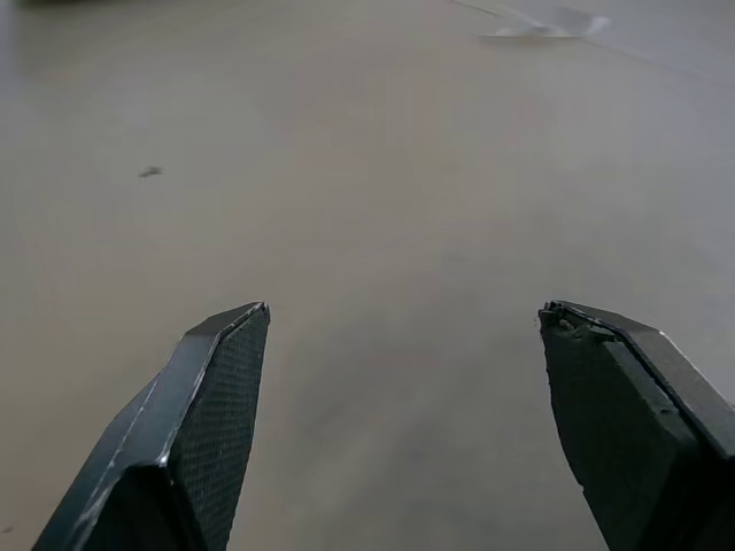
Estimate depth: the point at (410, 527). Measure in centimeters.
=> 9.2 centimeters.
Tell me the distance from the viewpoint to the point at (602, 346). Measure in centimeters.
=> 7.3 centimeters.
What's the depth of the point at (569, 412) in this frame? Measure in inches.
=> 3.4 inches.
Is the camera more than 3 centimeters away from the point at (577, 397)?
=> Yep.
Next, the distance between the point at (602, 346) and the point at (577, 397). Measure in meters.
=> 0.014 meters.
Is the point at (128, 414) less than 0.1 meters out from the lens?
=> Yep.
